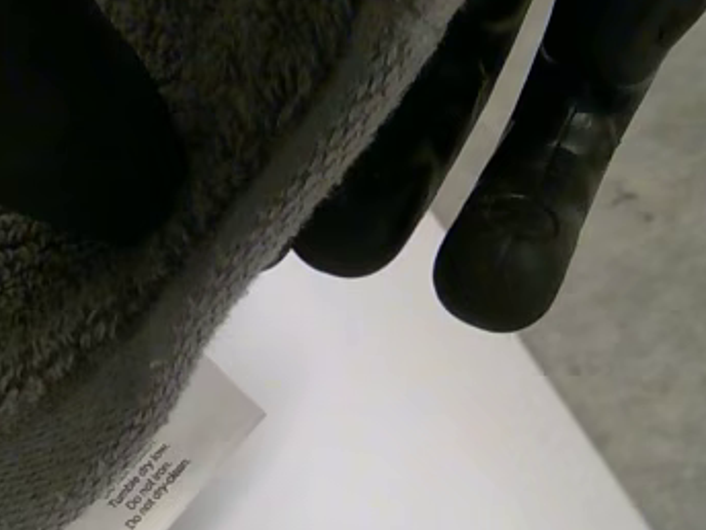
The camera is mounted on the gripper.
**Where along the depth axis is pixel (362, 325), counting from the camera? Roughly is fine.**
16 inches.

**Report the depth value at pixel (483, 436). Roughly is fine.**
Roughly 17 inches.

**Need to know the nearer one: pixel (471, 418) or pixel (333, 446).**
Pixel (333, 446).

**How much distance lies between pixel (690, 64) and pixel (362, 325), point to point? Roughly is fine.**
~11 inches

